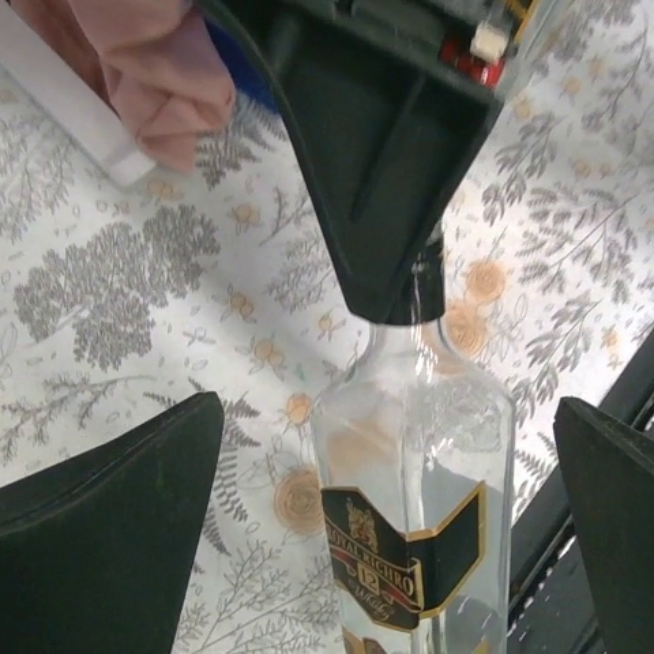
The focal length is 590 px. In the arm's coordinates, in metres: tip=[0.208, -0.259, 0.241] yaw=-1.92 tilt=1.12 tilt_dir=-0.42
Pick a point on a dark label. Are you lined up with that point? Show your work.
Dark label: at (402, 571)
Where the gripper would land if lowered straight down: (367, 425)
Gap right in the image ≈ 0.016 m
Gap up in the image ≈ -0.052 m
Image right, in the arm's axes = (cos(yaw), sin(yaw)) = (cos(-1.92), sin(-1.92)) = (-0.342, -0.940)
Image up, in the arm's axes = (-sin(yaw), cos(yaw)) = (0.940, -0.342)
Move = gap right × image right + gap up × image up = 0.016 × (-0.342, -0.940) + (-0.052) × (0.940, -0.342) = (-0.054, 0.003) m
New position = tip + move = (0.208, -0.259) + (-0.054, 0.003) = (0.154, -0.256) m
Distance to move = √((-0.054)² + 0.003²) = 0.054 m
Lined up (within 0.02 m)? 0.054 ≥ 0.02, so no
